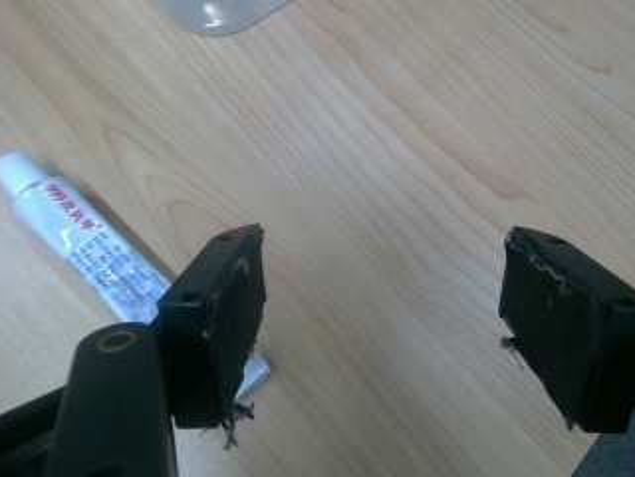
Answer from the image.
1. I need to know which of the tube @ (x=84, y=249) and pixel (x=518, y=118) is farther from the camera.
Pixel (x=518, y=118), by depth.
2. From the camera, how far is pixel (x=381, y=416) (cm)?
17.3 cm.
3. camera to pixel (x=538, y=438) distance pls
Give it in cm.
I'd estimate 17.7 cm.
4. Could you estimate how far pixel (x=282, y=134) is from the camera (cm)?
The depth is 20.1 cm.
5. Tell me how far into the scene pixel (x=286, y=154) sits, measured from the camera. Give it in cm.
19.9 cm from the camera.
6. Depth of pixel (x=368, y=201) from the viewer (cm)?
That's 19.6 cm.
